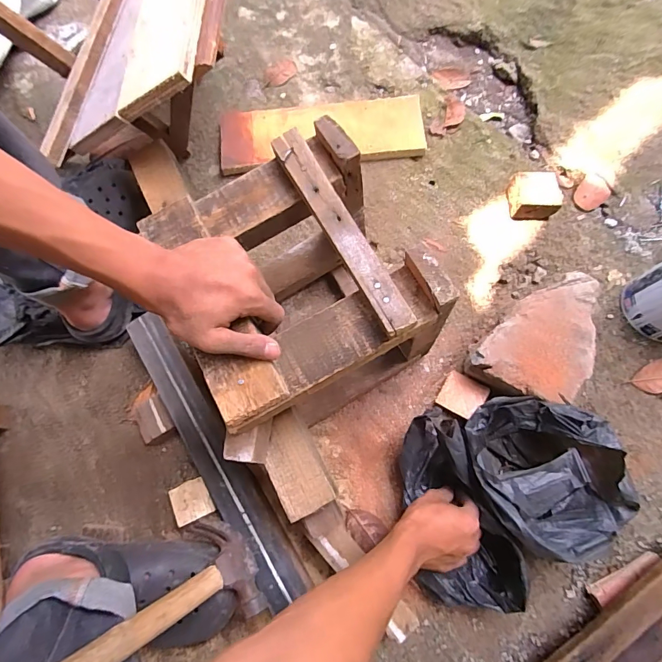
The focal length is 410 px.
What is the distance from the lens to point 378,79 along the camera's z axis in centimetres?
76.5

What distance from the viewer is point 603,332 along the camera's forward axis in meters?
0.617

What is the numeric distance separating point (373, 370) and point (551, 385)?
0.753ft

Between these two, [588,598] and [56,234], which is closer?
[56,234]

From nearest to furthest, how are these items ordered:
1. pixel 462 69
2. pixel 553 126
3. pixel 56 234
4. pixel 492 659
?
pixel 56 234, pixel 492 659, pixel 553 126, pixel 462 69

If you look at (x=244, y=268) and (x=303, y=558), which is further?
(x=303, y=558)

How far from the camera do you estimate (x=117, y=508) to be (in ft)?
1.929

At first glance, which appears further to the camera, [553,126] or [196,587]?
[553,126]

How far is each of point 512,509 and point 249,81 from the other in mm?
830

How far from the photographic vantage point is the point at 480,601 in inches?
19.04

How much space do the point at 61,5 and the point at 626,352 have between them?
1.233 metres

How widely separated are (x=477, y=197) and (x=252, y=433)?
0.541m

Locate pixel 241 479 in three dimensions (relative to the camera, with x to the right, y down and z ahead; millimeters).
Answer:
(-121, 200, 547)

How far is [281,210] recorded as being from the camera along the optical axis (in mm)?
420

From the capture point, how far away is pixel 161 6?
505 mm

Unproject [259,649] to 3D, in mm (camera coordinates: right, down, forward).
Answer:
(-49, 216, 275)

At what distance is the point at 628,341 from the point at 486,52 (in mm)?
621

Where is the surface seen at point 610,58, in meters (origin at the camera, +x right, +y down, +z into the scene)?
(0.525, -0.512, 0.761)

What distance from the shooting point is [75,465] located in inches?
23.89

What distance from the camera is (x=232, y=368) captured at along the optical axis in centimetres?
36.1

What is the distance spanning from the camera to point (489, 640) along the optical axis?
1.680 feet

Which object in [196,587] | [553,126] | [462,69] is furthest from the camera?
[462,69]

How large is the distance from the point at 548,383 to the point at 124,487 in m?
0.614
